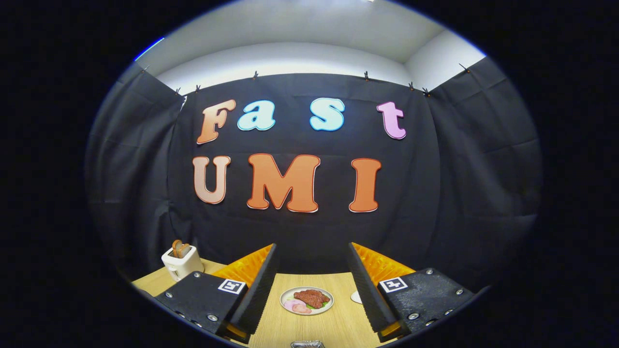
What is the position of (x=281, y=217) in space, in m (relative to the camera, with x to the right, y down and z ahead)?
(-0.165, 0.217, 0.778)

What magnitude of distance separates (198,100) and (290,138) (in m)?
0.876

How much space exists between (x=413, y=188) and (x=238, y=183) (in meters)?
0.969

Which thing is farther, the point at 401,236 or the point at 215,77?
the point at 215,77

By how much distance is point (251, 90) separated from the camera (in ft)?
2.648

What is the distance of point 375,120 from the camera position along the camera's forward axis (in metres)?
0.780

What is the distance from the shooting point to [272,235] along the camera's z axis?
0.778 meters

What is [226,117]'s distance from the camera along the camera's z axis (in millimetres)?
798

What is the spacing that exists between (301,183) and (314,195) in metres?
0.091

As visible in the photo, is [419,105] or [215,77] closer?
[419,105]

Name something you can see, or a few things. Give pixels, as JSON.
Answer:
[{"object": "white toaster", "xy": [182, 261]}, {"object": "wooden table", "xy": [338, 324]}, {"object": "black cloth wall", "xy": [459, 193]}]

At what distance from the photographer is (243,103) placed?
0.803 m

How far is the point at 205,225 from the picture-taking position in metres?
0.794

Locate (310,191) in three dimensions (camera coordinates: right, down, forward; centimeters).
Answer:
(-1.6, 6.4, 77.3)

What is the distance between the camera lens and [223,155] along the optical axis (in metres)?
0.791

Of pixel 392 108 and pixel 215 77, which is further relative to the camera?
pixel 215 77

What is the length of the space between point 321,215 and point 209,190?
674mm

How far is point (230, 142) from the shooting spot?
79.1 cm
